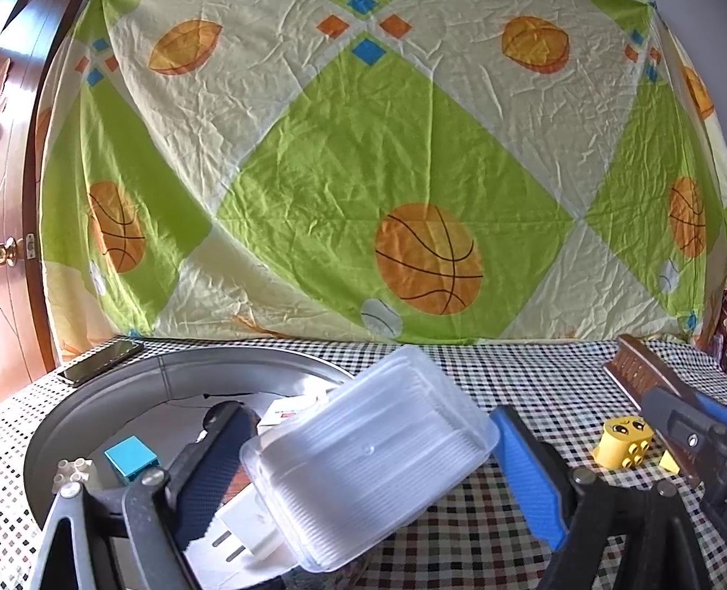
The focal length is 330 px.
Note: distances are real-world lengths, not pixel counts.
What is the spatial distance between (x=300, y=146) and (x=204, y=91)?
0.191 metres

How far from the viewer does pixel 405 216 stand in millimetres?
426

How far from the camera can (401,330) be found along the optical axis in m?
0.490

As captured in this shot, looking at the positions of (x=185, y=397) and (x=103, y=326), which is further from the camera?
(x=103, y=326)

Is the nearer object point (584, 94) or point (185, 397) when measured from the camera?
point (185, 397)

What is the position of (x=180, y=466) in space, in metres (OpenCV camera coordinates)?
(-0.052, 0.047, 0.071)

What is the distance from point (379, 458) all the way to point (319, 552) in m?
0.035

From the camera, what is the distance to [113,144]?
396 mm

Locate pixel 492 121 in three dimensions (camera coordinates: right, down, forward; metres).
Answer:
(0.179, -0.248, 0.389)

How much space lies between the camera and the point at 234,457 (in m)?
0.095

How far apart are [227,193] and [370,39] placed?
0.307m

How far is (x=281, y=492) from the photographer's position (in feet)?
0.277

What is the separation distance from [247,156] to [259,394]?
316mm

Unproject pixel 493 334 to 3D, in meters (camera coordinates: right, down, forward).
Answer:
(0.204, 0.060, 0.482)

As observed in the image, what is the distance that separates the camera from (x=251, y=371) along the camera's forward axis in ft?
1.012

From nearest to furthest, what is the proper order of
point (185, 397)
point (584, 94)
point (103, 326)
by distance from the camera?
1. point (185, 397)
2. point (584, 94)
3. point (103, 326)

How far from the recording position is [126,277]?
44.0cm

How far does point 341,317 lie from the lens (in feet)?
1.606

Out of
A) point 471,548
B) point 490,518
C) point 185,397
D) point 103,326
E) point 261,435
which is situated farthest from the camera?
point 103,326

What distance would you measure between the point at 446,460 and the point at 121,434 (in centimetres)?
30.6

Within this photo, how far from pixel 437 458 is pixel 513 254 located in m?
0.411

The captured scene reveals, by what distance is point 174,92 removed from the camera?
0.379 meters

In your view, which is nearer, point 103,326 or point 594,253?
point 594,253
